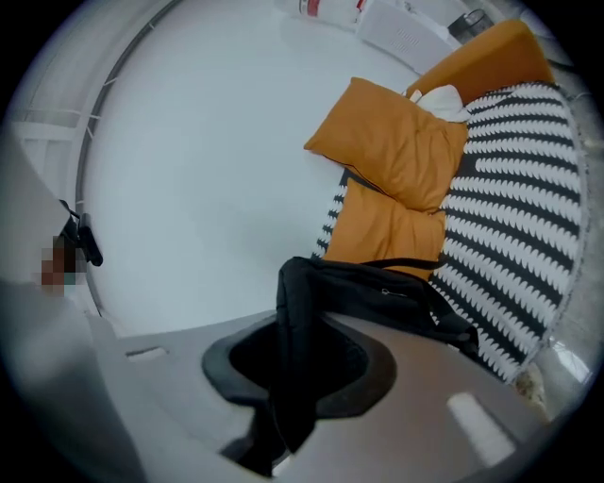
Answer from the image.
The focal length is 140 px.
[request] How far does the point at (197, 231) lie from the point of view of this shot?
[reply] 626 millimetres.
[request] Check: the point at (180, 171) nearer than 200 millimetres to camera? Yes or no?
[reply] No.
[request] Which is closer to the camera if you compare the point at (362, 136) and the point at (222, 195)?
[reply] The point at (362, 136).
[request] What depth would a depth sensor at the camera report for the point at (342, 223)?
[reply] 503 millimetres.
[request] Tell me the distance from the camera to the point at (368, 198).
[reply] 457 millimetres.
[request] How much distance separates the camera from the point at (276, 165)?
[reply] 587 millimetres.
